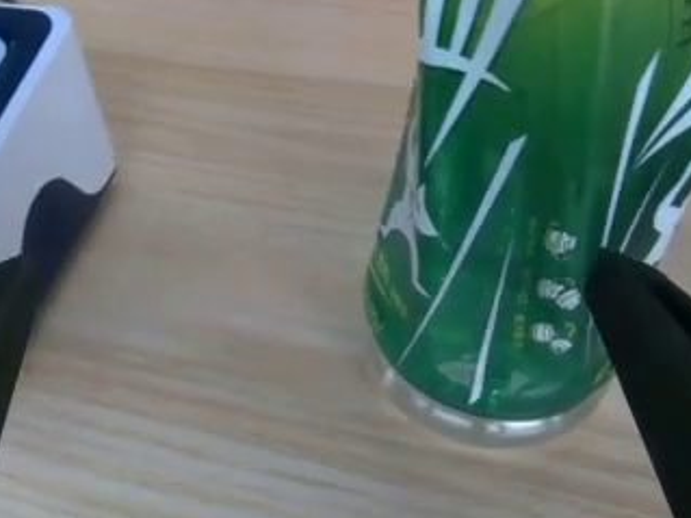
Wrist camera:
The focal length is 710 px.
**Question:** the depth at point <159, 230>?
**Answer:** ~24.8 cm

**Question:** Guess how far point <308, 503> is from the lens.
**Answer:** ~18.4 cm

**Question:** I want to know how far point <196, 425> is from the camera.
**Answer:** ~19.8 cm

